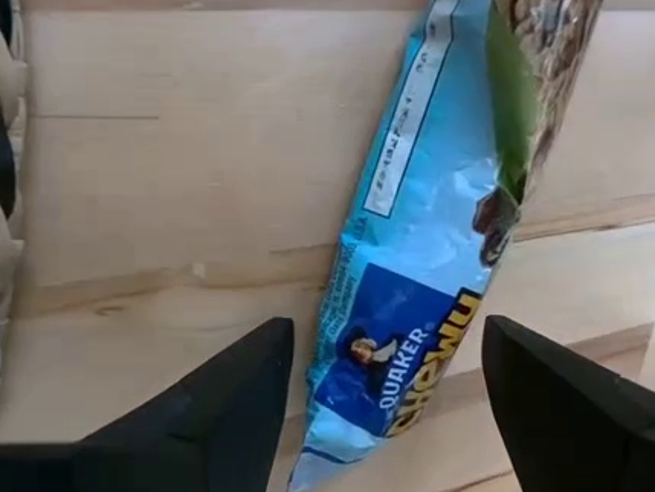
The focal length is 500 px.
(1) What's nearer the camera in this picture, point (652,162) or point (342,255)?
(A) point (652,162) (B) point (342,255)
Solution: B
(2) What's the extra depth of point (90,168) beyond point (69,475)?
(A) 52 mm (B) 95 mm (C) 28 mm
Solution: A
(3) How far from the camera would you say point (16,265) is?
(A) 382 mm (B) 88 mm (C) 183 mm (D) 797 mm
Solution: B
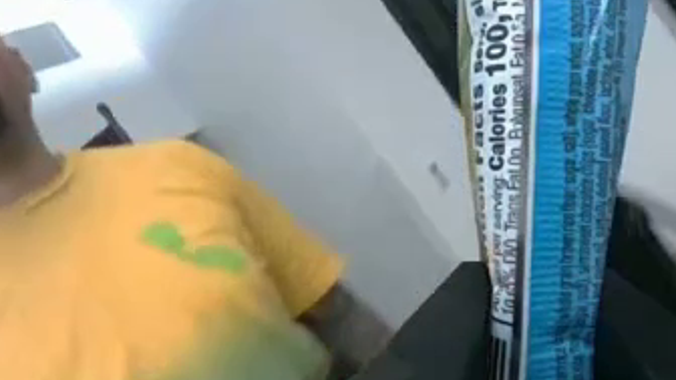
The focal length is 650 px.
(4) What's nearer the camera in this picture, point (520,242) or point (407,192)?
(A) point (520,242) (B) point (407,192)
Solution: A
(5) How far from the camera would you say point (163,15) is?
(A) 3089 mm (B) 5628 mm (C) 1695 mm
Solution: A
